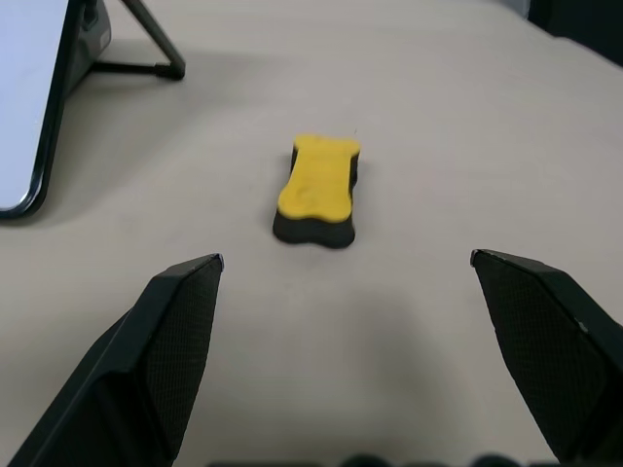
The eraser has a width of 0.032m.
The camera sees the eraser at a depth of 0.173m.
